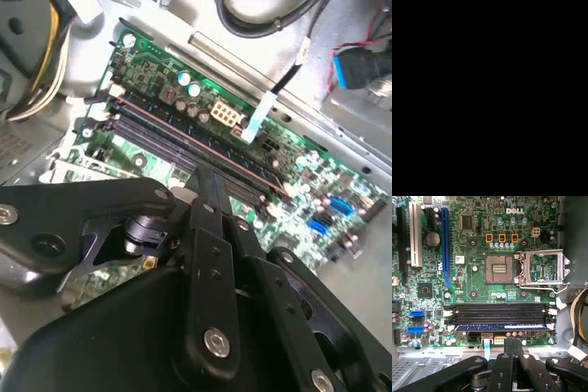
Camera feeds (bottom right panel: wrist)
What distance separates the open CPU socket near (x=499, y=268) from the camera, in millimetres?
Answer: Looks like 247 mm.
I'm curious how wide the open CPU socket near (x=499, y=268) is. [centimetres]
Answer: Close to 4.0 cm.
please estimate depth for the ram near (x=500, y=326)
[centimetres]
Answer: 23.7 cm, roughly.
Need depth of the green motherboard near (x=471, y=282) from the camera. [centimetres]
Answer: 24.8 cm, roughly.
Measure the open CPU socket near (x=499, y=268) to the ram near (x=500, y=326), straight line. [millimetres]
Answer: About 84 mm apart.
